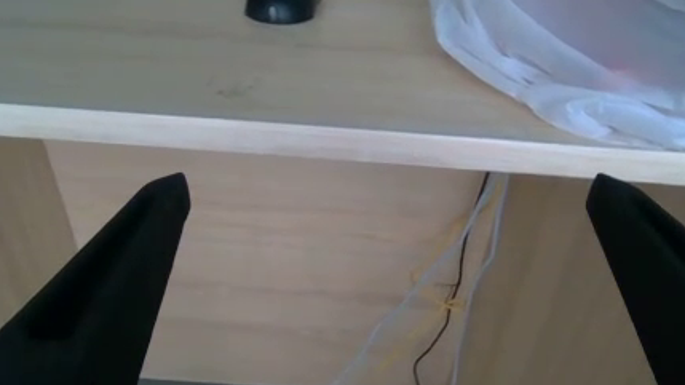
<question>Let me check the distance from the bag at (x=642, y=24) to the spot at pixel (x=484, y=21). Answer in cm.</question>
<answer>9.4 cm</answer>
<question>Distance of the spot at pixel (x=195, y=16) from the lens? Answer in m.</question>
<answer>0.383 m</answer>
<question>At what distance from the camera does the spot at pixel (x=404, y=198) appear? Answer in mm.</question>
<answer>835 mm</answer>
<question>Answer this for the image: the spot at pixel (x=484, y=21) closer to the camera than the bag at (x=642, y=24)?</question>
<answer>nope</answer>
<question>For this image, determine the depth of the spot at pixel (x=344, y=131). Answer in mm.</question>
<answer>257 mm</answer>
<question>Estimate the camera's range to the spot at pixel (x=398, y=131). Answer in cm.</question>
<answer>25.7 cm</answer>
